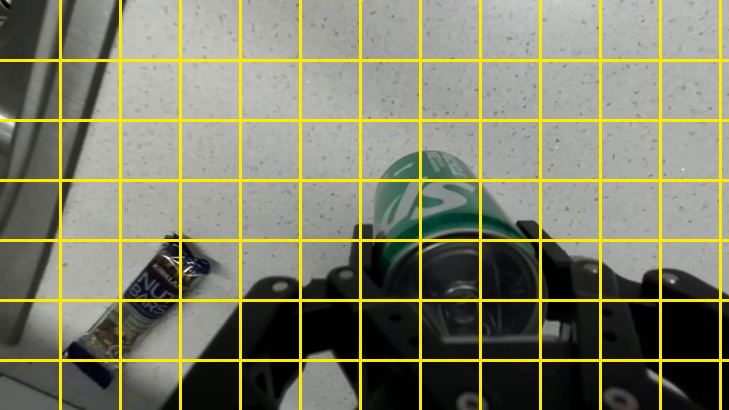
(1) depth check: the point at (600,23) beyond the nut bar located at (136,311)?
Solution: No.
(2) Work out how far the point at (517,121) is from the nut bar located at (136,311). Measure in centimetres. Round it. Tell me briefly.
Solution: About 30 centimeters, straight-line.
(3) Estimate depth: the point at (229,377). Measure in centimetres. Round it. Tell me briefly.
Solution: It's roughly 9 centimeters from the lens.
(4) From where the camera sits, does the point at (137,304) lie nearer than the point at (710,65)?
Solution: No.
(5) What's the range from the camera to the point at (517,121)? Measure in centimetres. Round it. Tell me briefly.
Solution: Maybe 27 centimeters.
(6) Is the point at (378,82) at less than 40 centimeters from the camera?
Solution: Yes.
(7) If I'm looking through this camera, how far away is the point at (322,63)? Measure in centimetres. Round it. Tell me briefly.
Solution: Close to 27 centimeters.
